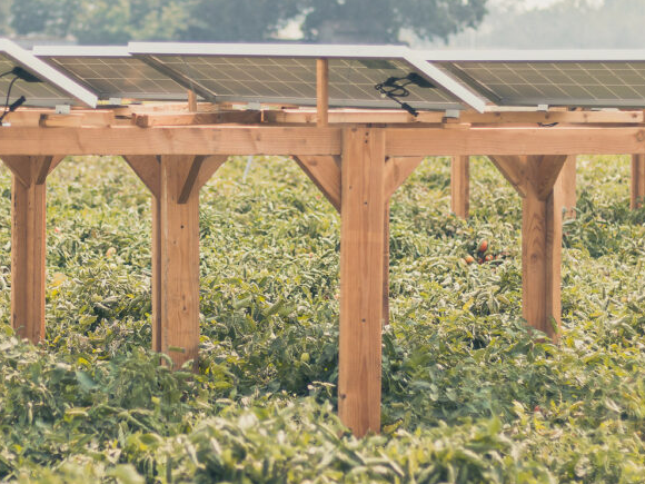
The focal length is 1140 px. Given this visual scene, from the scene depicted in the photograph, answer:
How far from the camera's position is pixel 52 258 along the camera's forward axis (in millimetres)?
11176

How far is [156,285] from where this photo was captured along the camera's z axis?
8.03m

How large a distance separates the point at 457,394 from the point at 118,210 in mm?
7402

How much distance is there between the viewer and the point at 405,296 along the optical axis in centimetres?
996

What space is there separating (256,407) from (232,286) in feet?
10.3

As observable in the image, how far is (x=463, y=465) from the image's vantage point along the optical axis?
18.1 ft

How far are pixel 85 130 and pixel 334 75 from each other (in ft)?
5.54

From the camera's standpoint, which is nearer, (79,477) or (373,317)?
(79,477)

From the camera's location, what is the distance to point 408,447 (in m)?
5.62

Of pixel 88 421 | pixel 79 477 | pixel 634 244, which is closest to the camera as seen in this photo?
pixel 79 477

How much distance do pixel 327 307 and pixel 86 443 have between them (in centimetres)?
315

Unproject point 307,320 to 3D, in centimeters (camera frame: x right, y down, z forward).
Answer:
(-11, 58, 840)

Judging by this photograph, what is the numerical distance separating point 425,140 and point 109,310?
350 centimetres

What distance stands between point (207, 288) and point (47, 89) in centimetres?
319

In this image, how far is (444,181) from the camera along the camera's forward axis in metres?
16.3

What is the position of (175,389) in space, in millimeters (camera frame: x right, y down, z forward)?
(-868, 870, 6707)

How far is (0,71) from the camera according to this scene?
20.1ft

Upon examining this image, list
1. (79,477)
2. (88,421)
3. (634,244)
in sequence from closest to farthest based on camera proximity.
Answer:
(79,477), (88,421), (634,244)

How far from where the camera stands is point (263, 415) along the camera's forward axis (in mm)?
5866

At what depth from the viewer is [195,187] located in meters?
7.79

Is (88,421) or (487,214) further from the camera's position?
(487,214)

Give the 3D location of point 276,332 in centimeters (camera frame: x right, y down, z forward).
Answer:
(-33, 64, 820)

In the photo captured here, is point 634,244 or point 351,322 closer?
point 351,322
